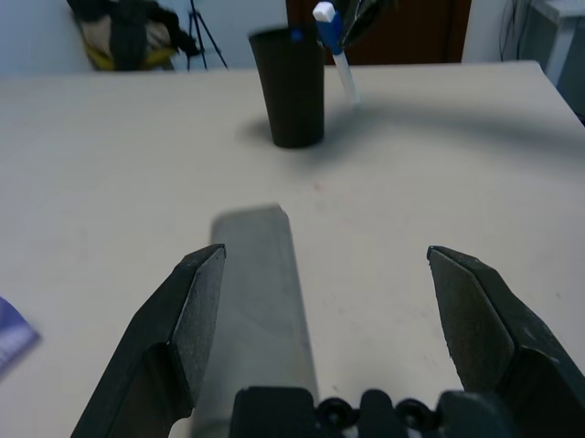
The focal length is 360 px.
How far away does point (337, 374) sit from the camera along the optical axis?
184 mm

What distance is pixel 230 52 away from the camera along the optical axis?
2079 mm

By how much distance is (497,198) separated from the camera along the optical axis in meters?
0.29

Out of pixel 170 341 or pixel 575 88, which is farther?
pixel 575 88

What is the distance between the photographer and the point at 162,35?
142.3 cm

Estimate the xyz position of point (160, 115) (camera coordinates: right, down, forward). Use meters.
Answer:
(-0.206, -0.164, 0.539)

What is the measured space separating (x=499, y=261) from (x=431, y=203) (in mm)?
75

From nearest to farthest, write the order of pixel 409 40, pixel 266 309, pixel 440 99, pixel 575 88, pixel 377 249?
1. pixel 266 309
2. pixel 377 249
3. pixel 440 99
4. pixel 575 88
5. pixel 409 40

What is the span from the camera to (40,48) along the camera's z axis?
1.31m

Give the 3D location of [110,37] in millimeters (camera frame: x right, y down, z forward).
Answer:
(-711, -711, 1341)

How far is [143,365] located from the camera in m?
0.07

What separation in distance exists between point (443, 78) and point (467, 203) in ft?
1.10

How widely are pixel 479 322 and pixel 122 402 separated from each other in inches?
3.17

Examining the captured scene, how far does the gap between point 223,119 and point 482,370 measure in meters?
0.47

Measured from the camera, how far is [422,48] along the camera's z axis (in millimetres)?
1663

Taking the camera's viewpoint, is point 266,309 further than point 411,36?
No

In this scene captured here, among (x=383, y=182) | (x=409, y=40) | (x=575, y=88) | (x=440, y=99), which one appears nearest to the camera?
(x=383, y=182)

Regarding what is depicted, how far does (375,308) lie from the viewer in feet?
0.70

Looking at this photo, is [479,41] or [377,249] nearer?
[377,249]

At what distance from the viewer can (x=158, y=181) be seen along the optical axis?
1.221 feet

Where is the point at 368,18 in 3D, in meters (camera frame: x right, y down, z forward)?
(0.052, -0.147, 0.253)

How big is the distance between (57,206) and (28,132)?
0.28 meters

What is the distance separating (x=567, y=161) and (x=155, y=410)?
38.1 centimetres
